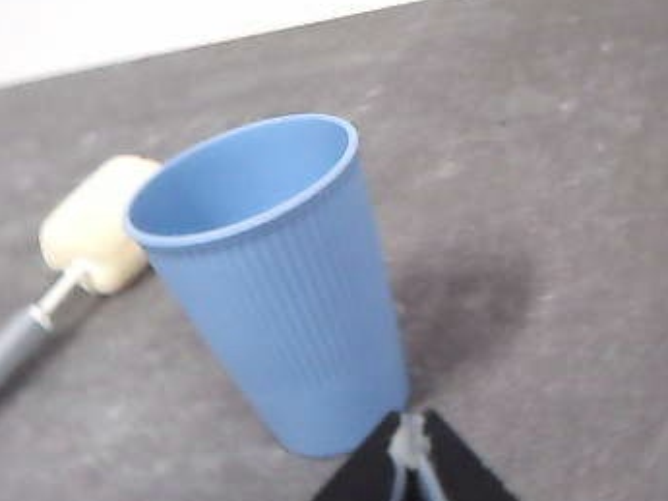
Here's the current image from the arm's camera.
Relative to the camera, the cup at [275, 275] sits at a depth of 26.9 centimetres.
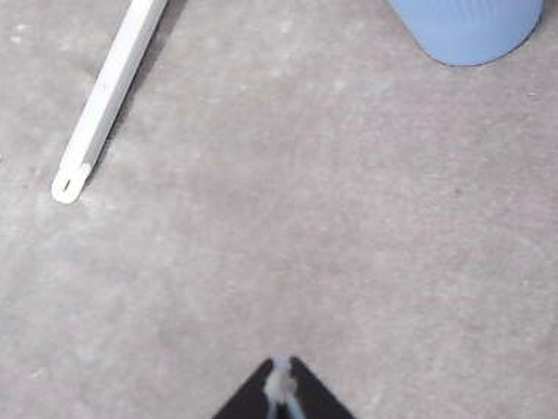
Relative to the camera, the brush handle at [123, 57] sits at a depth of 38.1 centimetres.
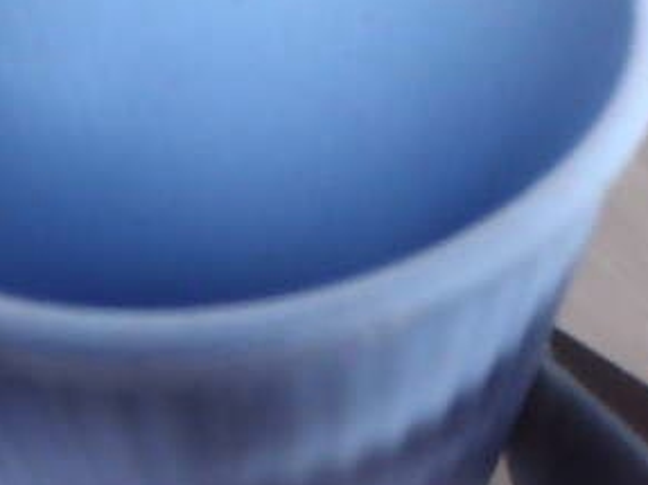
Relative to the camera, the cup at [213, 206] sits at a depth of 14.9 centimetres.
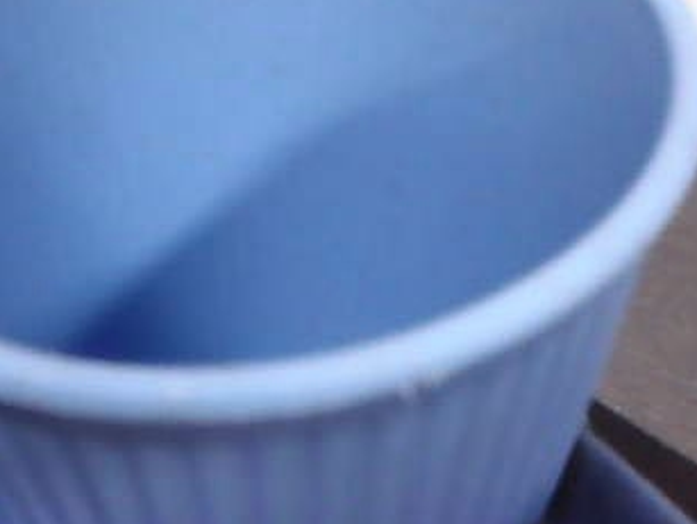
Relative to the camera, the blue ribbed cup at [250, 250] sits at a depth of 14.1 centimetres.
